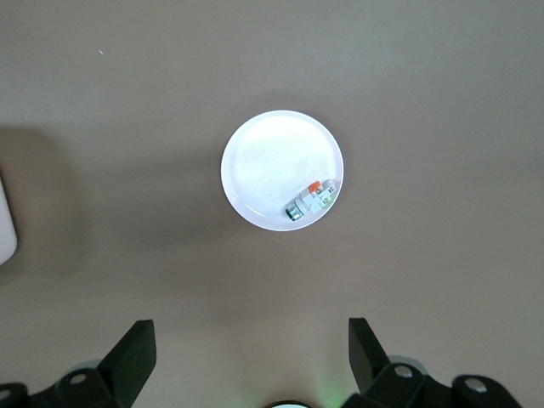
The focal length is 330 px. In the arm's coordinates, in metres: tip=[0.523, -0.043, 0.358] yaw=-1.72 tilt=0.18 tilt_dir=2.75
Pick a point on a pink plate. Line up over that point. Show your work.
Pink plate: at (255, 169)
Where the gripper would land: (274, 175)
Offset right in the picture ≈ -0.030 m
Offset up in the picture ≈ 0.011 m
Picture right, in the arm's axes = (cos(yaw), sin(yaw)) = (cos(-1.72), sin(-1.72)) = (-0.149, -0.989)
Picture up, in the arm's axes = (-sin(yaw), cos(yaw)) = (0.989, -0.149)
Move = offset right × picture right + offset up × picture up = -0.030 × (-0.149, -0.989) + 0.011 × (0.989, -0.149) = (0.015, 0.028) m
New position = tip + move = (0.523, -0.043) + (0.015, 0.028) = (0.538, -0.015) m
Distance to move = √(0.015² + 0.028²) = 0.032 m
Lined up before moving (within 0.02 m)? 0.032 ≥ 0.02, so no
